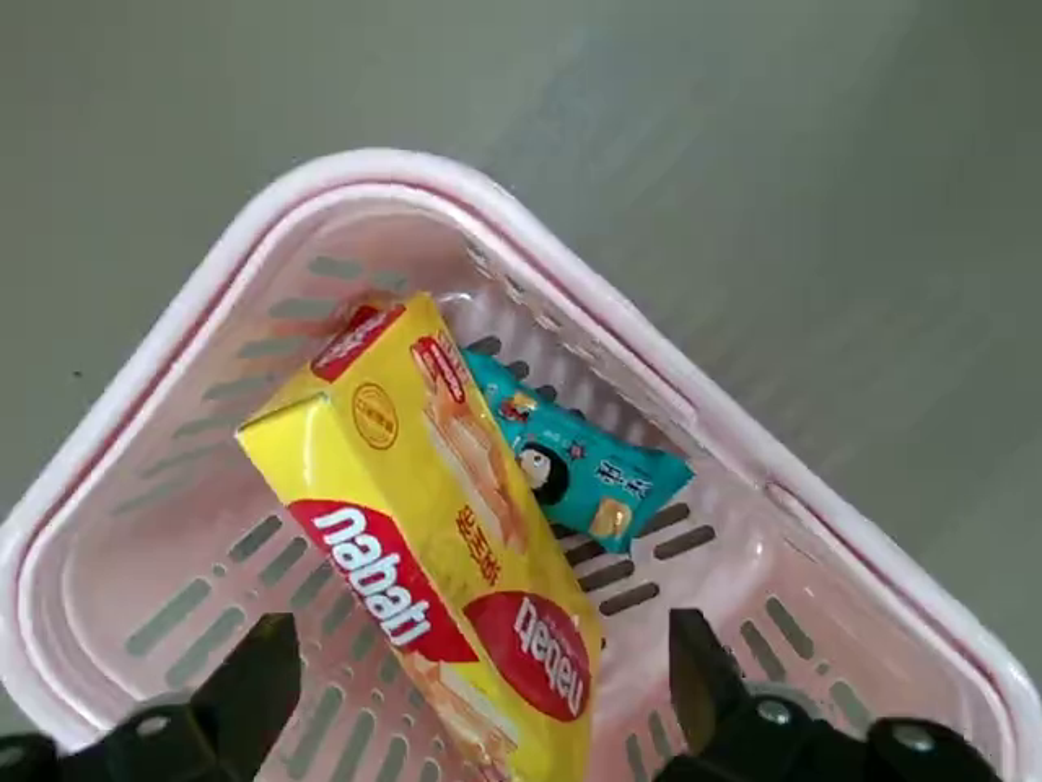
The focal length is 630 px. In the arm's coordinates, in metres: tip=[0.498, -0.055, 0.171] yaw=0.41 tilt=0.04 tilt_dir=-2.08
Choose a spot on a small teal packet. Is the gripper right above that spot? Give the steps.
Small teal packet: pixel (570, 463)
Spot straight below the gripper: (511, 485)
Offset right in the picture ≈ 0.026 m
Offset up in the picture ≈ 0.005 m
Picture right, in the arm's axes = (cos(yaw), sin(yaw)) = (cos(0.41), sin(0.41)) = (0.917, 0.399)
Picture up, in the arm's axes = (-sin(yaw), cos(yaw)) = (-0.399, 0.917)
Move = offset right * picture right + offset up * picture up = 0.026 * (0.917, 0.399) + 0.005 * (-0.399, 0.917) = (0.022, 0.015) m
Goal = tip + move = (0.498, -0.055) + (0.022, 0.015) = (0.520, -0.040) m
Distance to move = sqrt(0.022^2 + 0.015^2) = 0.027 m
Lined up (within 0.02 m)? 0.027 >= 0.02, so no
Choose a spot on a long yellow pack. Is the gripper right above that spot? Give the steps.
Long yellow pack: pixel (448, 554)
Spot straight below the gripper: (511, 485)
Offset right in the picture ≈ -0.020 m
Offset up in the picture ≈ -0.010 m
Picture right, in the arm's axes = (cos(yaw), sin(yaw)) = (cos(0.41), sin(0.41)) = (0.917, 0.399)
Picture up, in the arm's axes = (-sin(yaw), cos(yaw)) = (-0.399, 0.917)
Move = offset right * picture right + offset up * picture up = -0.020 * (0.917, 0.399) + (-0.010) * (-0.399, 0.917) = (-0.014, -0.017) m
Goal = tip + move = (0.498, -0.055) + (-0.014, -0.017) = (0.484, -0.072) m
Distance to move = sqrt((-0.014)^2 + (-0.017)^2) = 0.022 m
Lined up (within 0.02 m)? 0.022 >= 0.02, so no
